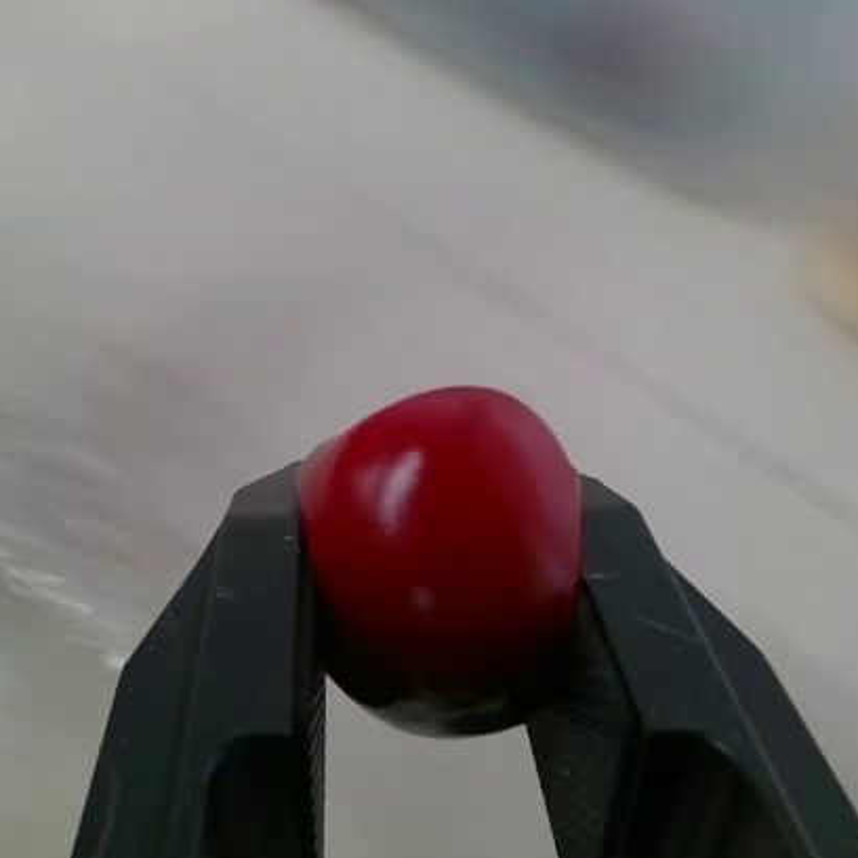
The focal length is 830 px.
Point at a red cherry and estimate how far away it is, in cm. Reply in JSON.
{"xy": [444, 503], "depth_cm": 6.6}
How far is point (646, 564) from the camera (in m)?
0.07
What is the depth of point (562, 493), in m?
0.07
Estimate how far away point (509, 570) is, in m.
0.07
